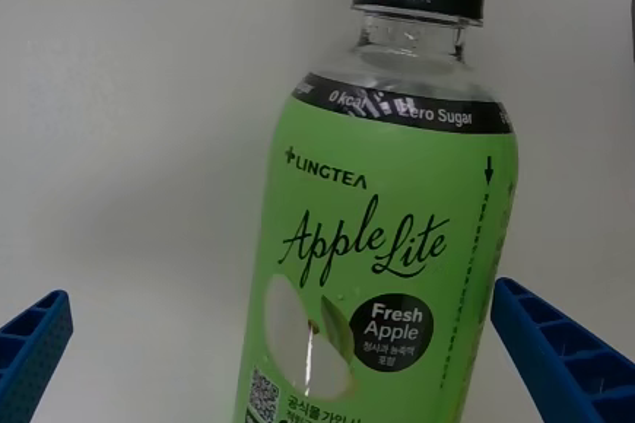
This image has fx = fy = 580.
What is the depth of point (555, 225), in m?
0.202
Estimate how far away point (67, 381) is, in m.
0.187
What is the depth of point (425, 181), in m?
0.121
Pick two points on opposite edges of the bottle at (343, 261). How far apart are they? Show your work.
Real size ≈ 5.7 cm
Edge pixels: (258, 250), (492, 282)
Size in pixels = √((492 - 258)² + (282 - 250)²) = 236 px
